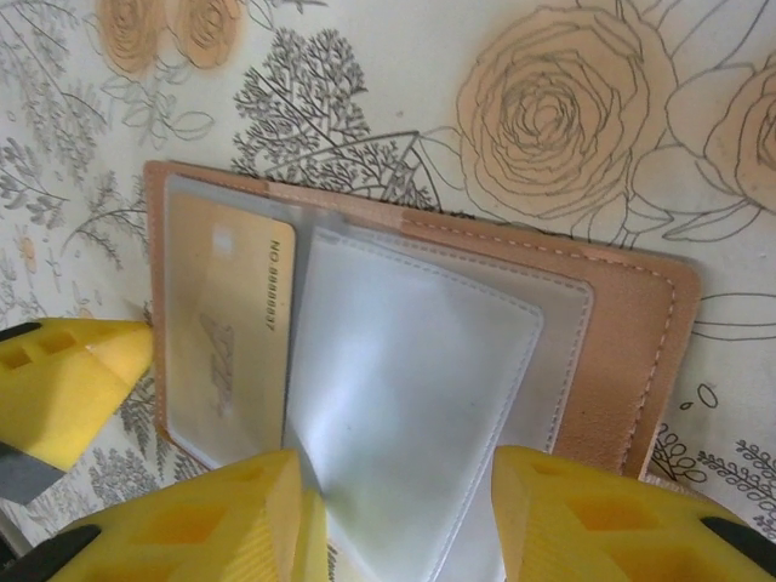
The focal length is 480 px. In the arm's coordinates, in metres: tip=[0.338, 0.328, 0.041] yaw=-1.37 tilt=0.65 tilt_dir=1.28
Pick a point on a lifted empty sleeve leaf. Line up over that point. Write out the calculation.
Lifted empty sleeve leaf: pixel (400, 388)
Spot straight below the gripper: (448, 430)
Error right in the picture: about -0.013 m
Error up in the picture: about 0.009 m
Picture right, in the arm's axes = (cos(yaw), sin(yaw)) = (cos(-1.37), sin(-1.37)) = (0.199, -0.980)
Picture up, in the arm's axes = (-sin(yaw), cos(yaw)) = (0.980, 0.199)
Move = error right * picture right + error up * picture up = -0.013 * (0.199, -0.980) + 0.009 * (0.980, 0.199) = (0.006, 0.015) m
New position = tip + move = (0.338, 0.328) + (0.006, 0.015) = (0.344, 0.343) m
Distance to move = sqrt(0.006^2 + 0.015^2) = 0.016 m
Lined up to begin with (within 0.02 m)? 0.016 < 0.02, so yes
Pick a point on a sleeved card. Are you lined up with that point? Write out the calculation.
Sleeved card: pixel (232, 329)
Spot straight below the gripper: (448, 430)
Error right in the picture: about -0.074 m
Error up in the picture: about 0.016 m
Picture right, in the arm's axes = (cos(yaw), sin(yaw)) = (cos(-1.37), sin(-1.37)) = (0.199, -0.980)
Picture up, in the arm's axes = (-sin(yaw), cos(yaw)) = (0.980, 0.199)
Move = error right * picture right + error up * picture up = -0.074 * (0.199, -0.980) + 0.016 * (0.980, 0.199) = (0.001, 0.076) m
New position = tip + move = (0.338, 0.328) + (0.001, 0.076) = (0.339, 0.404) m
Distance to move = sqrt(0.001^2 + 0.076^2) = 0.076 m
Lined up (within 0.02 m)? 0.076 >= 0.02, so no
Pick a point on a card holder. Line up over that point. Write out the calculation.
Card holder: pixel (631, 352)
Spot straight below the gripper: (448, 430)
Error right in the picture: about 0.038 m
Error up in the picture: about 0.024 m
Picture right, in the arm's axes = (cos(yaw), sin(yaw)) = (cos(-1.37), sin(-1.37)) = (0.199, -0.980)
Picture up, in the arm's axes = (-sin(yaw), cos(yaw)) = (0.980, 0.199)
Move = error right * picture right + error up * picture up = 0.038 * (0.199, -0.980) + 0.024 * (0.980, 0.199) = (0.031, -0.032) m
New position = tip + move = (0.338, 0.328) + (0.031, -0.032) = (0.369, 0.296) m
Distance to move = sqrt(0.031^2 + (-0.032)^2) = 0.045 m
Lined up to begin with (within 0.02 m)? 0.045 >= 0.02, so no
